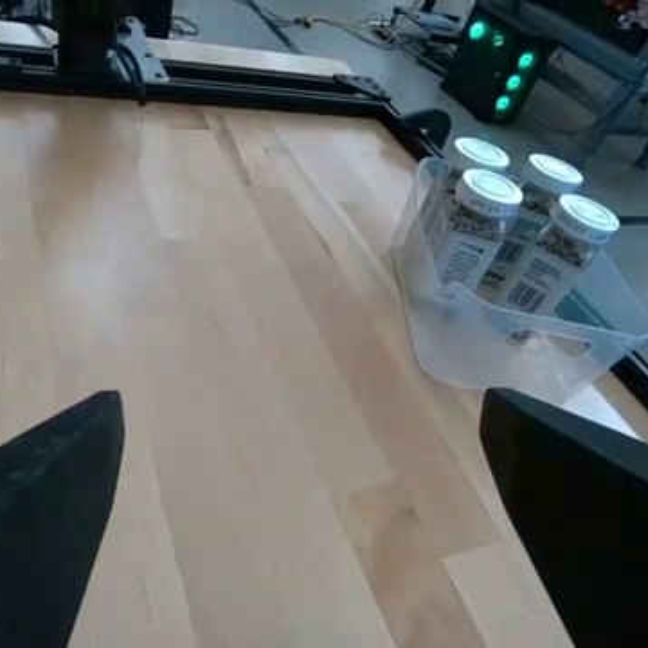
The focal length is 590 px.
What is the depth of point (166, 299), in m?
0.418
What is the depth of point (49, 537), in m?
0.077
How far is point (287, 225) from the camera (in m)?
0.521
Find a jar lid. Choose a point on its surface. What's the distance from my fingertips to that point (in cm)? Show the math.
Where the fingertips would meet: at (301, 427), depth ≈ 10.9 cm
Jar lid: at (584, 218), depth ≈ 40.8 cm
Forward = object depth − fingertip depth = 40.8 − 10.9 = 29.9 cm
Right of the fingertips ≈ 22.7 cm
Down from the fingertips ≈ -9.5 cm
Distance = √(forward² + right² + down²) = √(29.9² + 22.7² + (-9.5)²) = 38.7 cm
